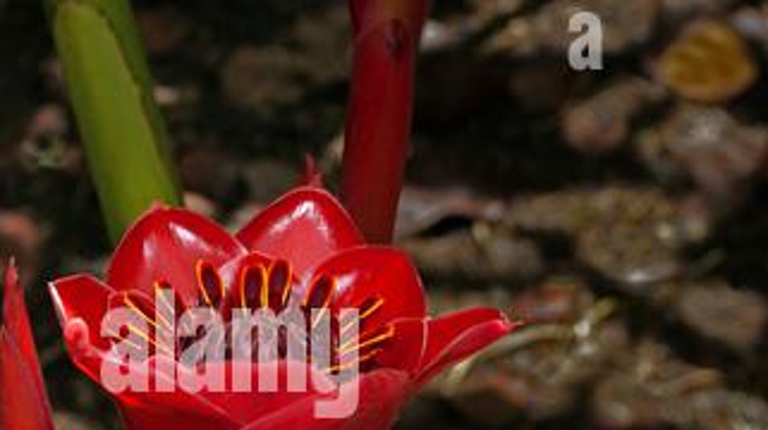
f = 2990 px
wondering how long the flower center is
approx. 6.8 centimetres

camera to the flower center distance pls
approx. 72.6 centimetres

